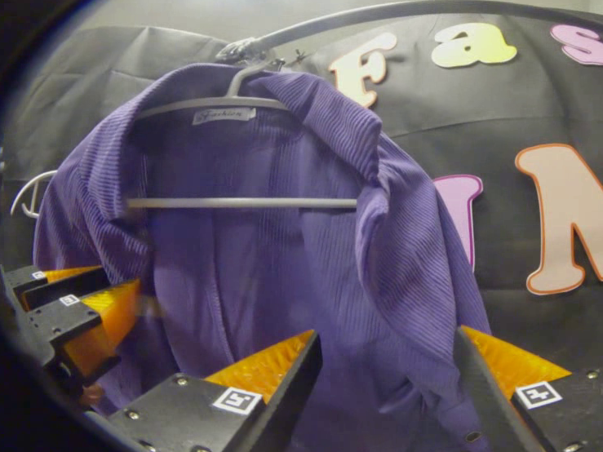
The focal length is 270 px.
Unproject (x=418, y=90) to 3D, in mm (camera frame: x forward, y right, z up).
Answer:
(506, 256, 381)

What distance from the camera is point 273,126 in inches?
7.50

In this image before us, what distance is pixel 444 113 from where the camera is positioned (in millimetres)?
449

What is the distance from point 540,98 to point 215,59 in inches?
22.69

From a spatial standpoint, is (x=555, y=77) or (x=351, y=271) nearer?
(x=351, y=271)

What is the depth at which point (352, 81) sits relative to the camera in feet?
2.139

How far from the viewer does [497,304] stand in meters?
0.332

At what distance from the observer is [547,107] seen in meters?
0.285

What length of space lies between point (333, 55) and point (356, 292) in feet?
3.219

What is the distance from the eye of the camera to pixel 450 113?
439mm

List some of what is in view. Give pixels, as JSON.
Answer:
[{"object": "black booth wall", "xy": [595, 88]}, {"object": "grey hanger", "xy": [244, 203]}]

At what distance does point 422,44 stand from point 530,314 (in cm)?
83.2

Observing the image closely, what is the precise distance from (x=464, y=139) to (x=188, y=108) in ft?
1.560

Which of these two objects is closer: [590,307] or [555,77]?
[590,307]

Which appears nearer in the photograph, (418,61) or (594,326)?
(594,326)

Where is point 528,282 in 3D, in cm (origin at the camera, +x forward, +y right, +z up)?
(29.8, 36.1, -11.3)

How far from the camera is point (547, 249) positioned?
0.279 meters

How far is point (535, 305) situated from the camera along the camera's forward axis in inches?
11.12
